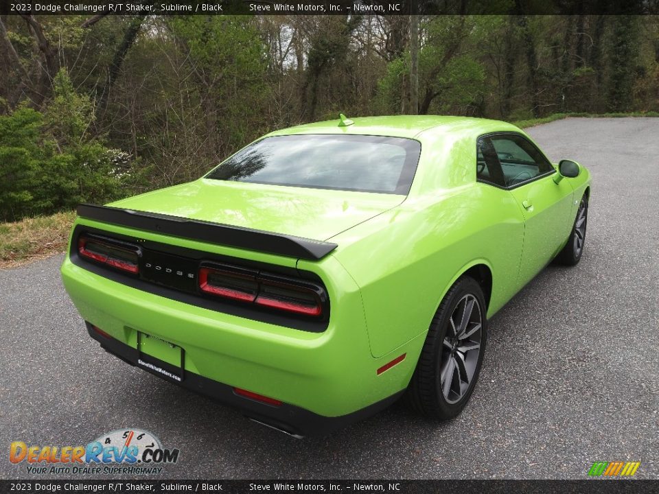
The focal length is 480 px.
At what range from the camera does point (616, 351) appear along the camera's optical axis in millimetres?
2961

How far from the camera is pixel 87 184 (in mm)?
8062

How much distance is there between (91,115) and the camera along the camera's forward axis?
31.3ft

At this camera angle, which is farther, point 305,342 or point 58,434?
point 58,434

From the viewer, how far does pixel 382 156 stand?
2.66 meters

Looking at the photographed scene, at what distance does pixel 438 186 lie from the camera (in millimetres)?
2438

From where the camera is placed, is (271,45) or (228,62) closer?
(228,62)

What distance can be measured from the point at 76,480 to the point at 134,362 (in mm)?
523

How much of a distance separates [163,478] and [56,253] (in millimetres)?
4059

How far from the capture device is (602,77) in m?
30.6

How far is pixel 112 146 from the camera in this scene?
14094 millimetres

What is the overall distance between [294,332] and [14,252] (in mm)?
4824

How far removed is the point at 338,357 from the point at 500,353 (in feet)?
5.69

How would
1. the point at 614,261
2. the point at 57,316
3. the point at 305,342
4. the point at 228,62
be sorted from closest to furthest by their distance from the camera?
1. the point at 305,342
2. the point at 57,316
3. the point at 614,261
4. the point at 228,62

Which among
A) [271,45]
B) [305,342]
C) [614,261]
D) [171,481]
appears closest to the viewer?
[305,342]

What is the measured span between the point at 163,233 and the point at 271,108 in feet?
52.8

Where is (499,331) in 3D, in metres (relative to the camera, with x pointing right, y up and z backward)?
(1.17, -0.58, -3.29)

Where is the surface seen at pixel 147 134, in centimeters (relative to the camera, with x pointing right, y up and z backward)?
(-521, 324, -1378)

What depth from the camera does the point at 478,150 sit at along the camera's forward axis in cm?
287

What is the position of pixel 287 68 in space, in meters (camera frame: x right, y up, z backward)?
(-1.97, 8.32, -22.42)

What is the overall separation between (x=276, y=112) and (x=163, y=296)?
1576 centimetres

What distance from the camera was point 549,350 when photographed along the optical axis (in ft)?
9.86

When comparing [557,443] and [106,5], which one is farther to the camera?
[106,5]
